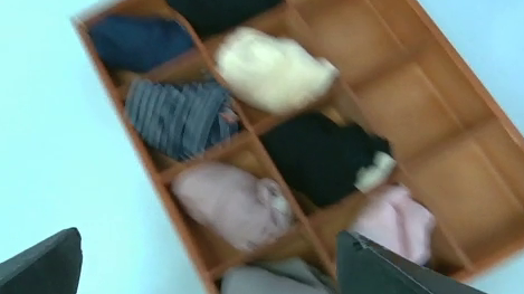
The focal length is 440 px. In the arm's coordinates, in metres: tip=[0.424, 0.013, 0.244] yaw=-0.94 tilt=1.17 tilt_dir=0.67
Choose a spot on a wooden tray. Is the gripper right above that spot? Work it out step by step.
Wooden tray: at (167, 198)
Spot straight below the gripper: (235, 278)
Error right in the picture ≈ -0.054 m
Error up in the picture ≈ 0.064 m
Picture right, in the arm's axes = (cos(yaw), sin(yaw)) = (cos(-0.94), sin(-0.94)) = (0.590, -0.808)
Picture up, in the arm's axes = (-sin(yaw), cos(yaw)) = (0.808, 0.590)
Move = error right · picture right + error up · picture up = -0.054 · (0.590, -0.808) + 0.064 · (0.808, 0.590) = (0.020, 0.081) m
New position = tip + move = (0.424, 0.013) + (0.020, 0.081) = (0.444, 0.094) m
Length of the move = √(0.020² + 0.081²) = 0.083 m
Lined up (within 0.02 m)? 0.083 ≥ 0.02, so no
